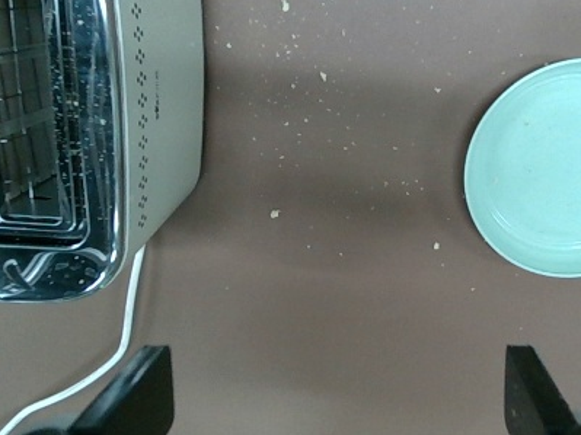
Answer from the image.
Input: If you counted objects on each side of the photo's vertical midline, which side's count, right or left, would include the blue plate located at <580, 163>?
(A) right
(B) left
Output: (A)
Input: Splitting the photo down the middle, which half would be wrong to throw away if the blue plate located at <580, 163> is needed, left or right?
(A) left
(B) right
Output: (B)
